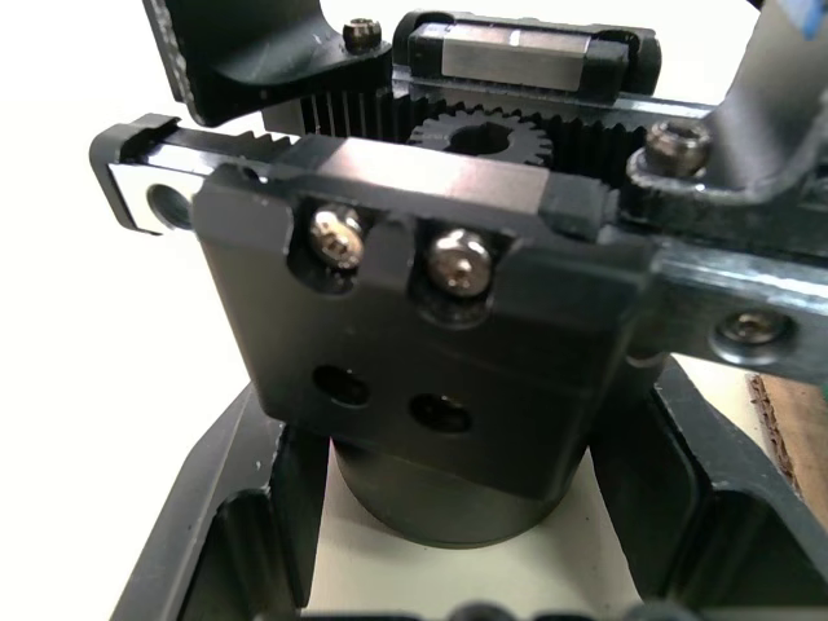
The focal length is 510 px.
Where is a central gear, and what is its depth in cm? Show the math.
Pixel: (498, 136)
Edge pixels: (424, 124), (551, 145)
Span in pixels = sqrt((551 - 424)**2 + (145 - 124)**2) = 129 px
True span ~ 1.5 cm
Distance from the camera = focal length * true span / span in pixels = 510 * 1.5 / 129 = 5.9 cm
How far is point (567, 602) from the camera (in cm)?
7.8
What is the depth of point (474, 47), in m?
0.063
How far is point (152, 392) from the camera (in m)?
0.102
